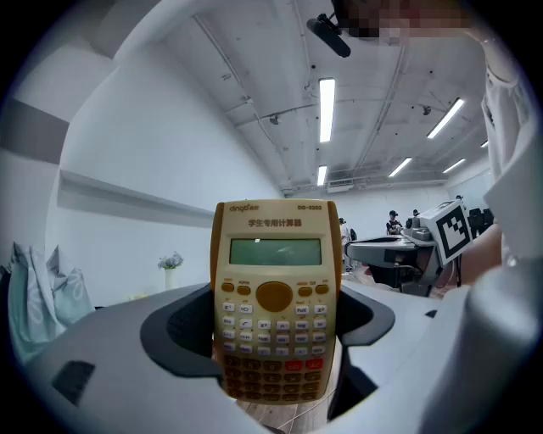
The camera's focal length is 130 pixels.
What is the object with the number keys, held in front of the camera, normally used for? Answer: It is used for doing arithmetic and other maths calculations.
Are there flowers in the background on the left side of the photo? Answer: Yes, there are.
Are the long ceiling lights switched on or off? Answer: Switched on
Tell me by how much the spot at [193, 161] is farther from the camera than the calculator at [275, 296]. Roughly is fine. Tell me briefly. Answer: 3 ft farther.
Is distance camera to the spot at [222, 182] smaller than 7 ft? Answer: Yes.
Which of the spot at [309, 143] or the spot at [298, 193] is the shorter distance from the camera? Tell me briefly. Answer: the spot at [309, 143]
